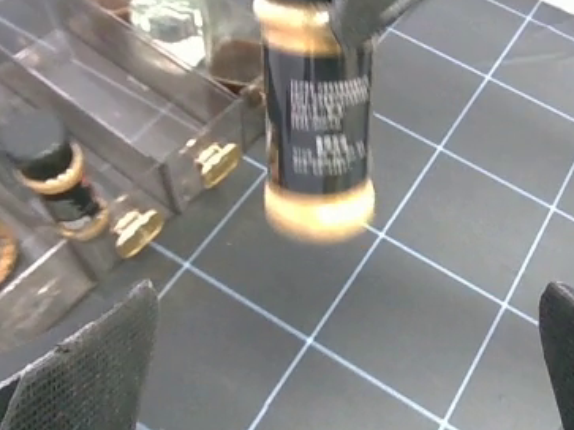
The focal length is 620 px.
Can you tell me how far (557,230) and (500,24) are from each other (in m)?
0.242

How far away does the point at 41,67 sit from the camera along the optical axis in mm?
573

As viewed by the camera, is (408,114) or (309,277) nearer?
(309,277)

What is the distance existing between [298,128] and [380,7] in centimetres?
4.4

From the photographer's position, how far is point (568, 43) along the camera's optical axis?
0.603 m

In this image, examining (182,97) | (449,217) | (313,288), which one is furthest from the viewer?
(182,97)

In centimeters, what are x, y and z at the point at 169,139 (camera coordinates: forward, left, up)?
(53.3, 9.6, 6.2)

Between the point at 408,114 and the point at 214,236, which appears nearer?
the point at 214,236

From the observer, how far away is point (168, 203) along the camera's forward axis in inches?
18.78

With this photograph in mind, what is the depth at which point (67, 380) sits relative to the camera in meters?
0.107

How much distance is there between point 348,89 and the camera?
186mm

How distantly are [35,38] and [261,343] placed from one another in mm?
357

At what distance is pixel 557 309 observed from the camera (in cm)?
13.3

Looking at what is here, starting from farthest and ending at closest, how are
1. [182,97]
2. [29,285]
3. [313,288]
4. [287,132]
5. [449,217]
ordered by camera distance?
[182,97]
[449,217]
[313,288]
[29,285]
[287,132]

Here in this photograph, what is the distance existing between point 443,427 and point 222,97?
29.4 centimetres

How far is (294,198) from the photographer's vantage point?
0.677ft

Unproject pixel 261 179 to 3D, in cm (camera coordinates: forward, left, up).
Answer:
(51.3, 1.9, 2.9)

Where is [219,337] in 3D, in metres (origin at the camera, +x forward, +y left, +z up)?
(0.442, 0.047, -0.086)

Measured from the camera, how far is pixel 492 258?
0.474 meters

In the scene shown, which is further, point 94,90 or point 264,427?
point 94,90

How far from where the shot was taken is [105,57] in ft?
1.903

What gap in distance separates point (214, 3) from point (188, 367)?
0.866 feet

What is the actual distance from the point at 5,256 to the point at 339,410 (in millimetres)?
259
